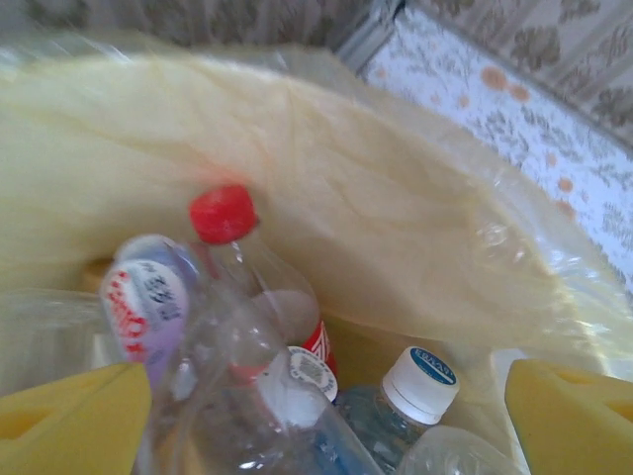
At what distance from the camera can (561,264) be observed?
0.115m

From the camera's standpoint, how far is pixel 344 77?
12.1 cm

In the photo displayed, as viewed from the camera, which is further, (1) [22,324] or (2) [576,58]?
(2) [576,58]

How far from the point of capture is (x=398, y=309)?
0.614ft

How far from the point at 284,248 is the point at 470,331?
110mm

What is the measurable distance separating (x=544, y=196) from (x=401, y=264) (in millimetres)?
66

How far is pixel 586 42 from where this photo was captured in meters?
0.490

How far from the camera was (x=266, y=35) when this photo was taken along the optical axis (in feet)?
1.223

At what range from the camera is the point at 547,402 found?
0.079m

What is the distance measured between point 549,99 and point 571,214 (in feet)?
0.573

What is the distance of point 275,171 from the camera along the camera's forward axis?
169mm

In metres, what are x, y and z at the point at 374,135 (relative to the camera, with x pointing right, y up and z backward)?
(0.018, 0.034, -0.126)

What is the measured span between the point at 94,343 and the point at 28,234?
5.6 centimetres

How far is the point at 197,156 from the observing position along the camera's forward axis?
160 millimetres

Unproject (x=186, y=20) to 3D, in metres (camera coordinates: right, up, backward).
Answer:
(-0.093, 0.152, -0.267)

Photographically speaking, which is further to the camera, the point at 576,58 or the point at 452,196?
the point at 576,58

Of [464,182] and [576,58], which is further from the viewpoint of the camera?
[576,58]
